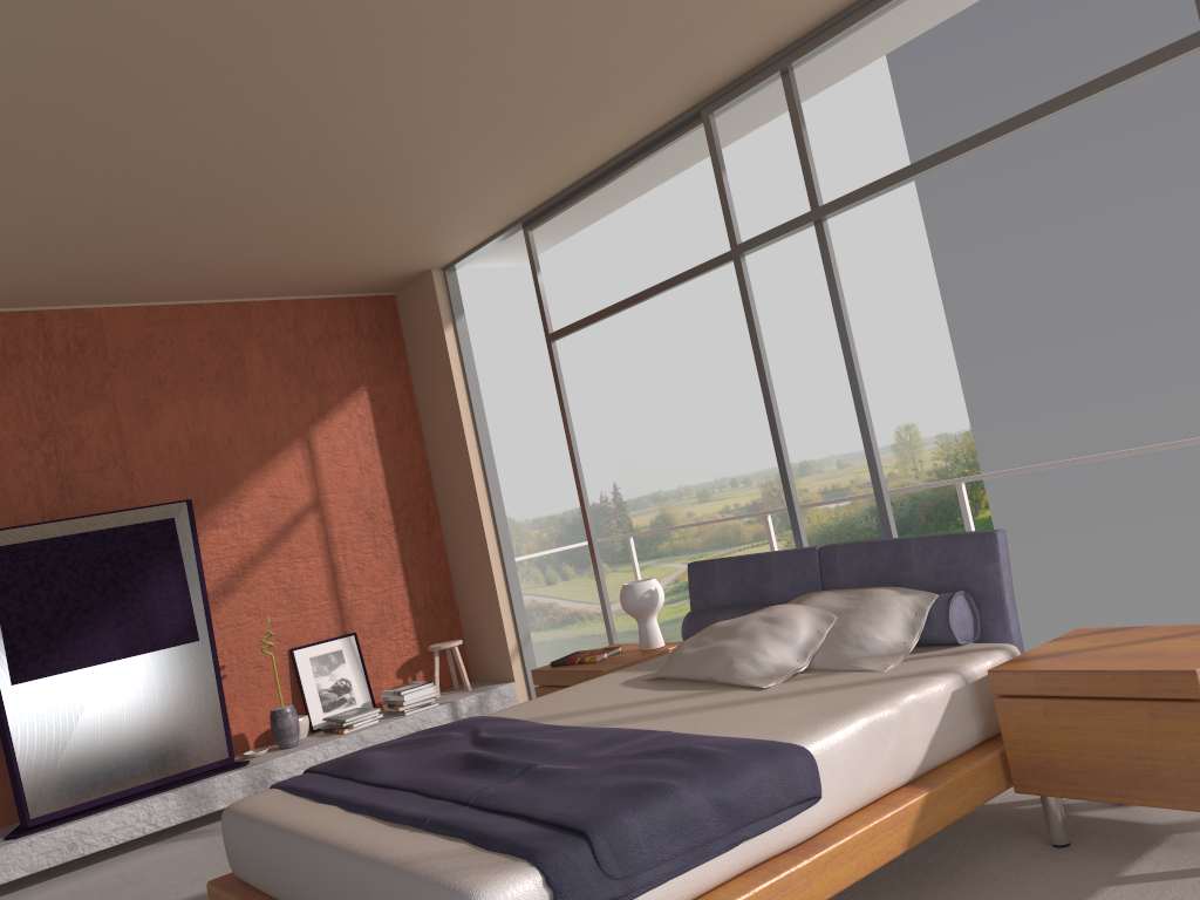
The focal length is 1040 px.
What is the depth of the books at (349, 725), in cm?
654.1
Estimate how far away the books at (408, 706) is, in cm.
675.7
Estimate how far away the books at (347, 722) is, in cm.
655.7
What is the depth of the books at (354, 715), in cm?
655.2
